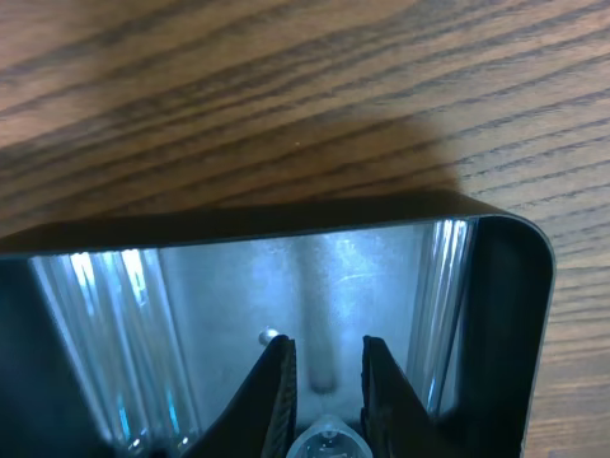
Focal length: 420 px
> What's the distance from my viewpoint to the black tray at (512,305)? Report lengths in cm. Use a full sentence.
From the lens, the black tray at (512,305) is about 13.5 cm away.
> For this image, determine the depth of the spot at pixel (375,20). Report lengths in cm. Use a full sentence.
The camera's distance to the spot at pixel (375,20) comes out to 12.7 cm.
> Estimate the real-world distance between the spot at pixel (383,41) and the black tray at (512,305). Report lengths in cm. Use a full sentence.
In the real scene, the spot at pixel (383,41) and the black tray at (512,305) are separated by 9.6 cm, point to point.
> Could you estimate how far the spot at pixel (225,288) is from the camera? Report lengths in cm. Use a full sentence.
From the look of it, the spot at pixel (225,288) is 16.1 cm from the camera.
> Find the depth of the spot at pixel (3,205). Report lengths in cm. Use a full sentence.
From the viewpoint of this photo, the spot at pixel (3,205) is 15.0 cm away.
> Say which is more distant from the camera: the spot at pixel (383,41) or the spot at pixel (64,420). Use a full sentence.
Of the spot at pixel (383,41) and the spot at pixel (64,420), the more remote from the camera is the spot at pixel (64,420).
